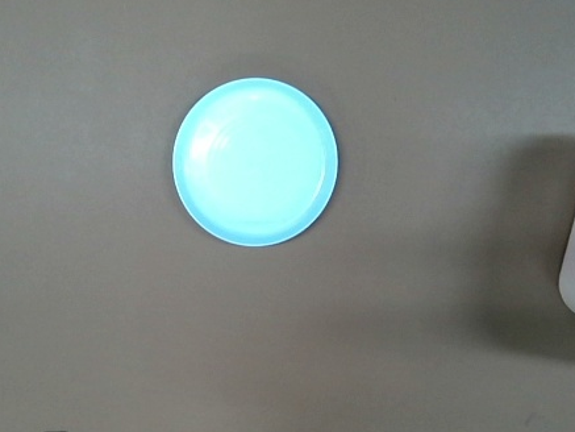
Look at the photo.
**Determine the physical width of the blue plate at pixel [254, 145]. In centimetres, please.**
Around 18.4 centimetres

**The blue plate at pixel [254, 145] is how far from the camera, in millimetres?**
Around 580 millimetres

